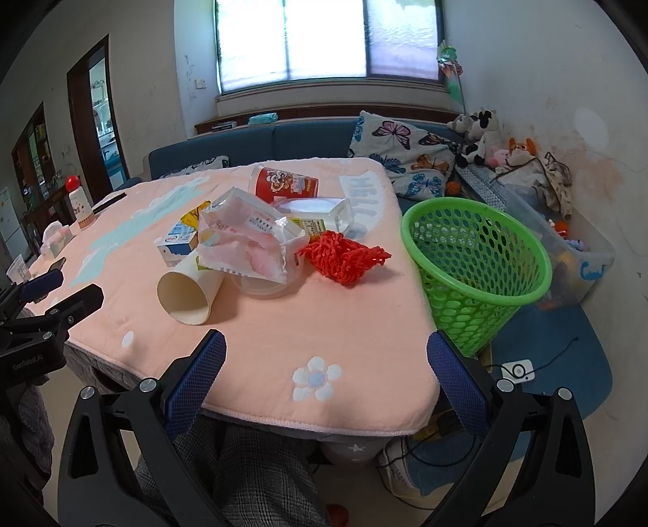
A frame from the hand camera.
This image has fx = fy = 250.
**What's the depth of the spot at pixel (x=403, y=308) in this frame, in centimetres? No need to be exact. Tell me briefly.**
The camera is separated from the spot at pixel (x=403, y=308) by 26 cm.

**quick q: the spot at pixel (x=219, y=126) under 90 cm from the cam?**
no

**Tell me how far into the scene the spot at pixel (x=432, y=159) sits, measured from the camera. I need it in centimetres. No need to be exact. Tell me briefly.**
Looking through the camera, the spot at pixel (x=432, y=159) is about 118 cm away.

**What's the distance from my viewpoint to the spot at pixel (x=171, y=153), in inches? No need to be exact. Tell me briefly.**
The spot at pixel (x=171, y=153) lies at roughly 55 in from the camera.

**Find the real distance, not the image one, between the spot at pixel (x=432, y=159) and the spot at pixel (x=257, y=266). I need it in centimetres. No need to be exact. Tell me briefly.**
The spot at pixel (x=432, y=159) and the spot at pixel (x=257, y=266) are 125 cm apart.

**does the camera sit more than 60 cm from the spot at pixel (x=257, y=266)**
no

